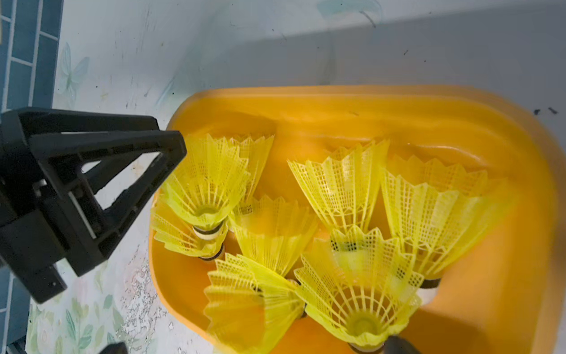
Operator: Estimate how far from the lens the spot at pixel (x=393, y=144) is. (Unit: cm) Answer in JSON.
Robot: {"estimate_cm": 20.4}
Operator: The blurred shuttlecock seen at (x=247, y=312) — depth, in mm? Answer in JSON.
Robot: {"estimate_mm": 210}
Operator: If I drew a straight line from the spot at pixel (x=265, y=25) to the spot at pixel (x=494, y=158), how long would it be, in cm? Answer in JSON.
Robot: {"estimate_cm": 21.1}
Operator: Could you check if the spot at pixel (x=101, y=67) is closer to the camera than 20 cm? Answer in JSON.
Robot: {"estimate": false}
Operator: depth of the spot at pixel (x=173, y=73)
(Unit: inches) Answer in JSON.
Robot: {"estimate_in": 13.8}
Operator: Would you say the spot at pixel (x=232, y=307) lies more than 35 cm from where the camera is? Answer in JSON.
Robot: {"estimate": false}
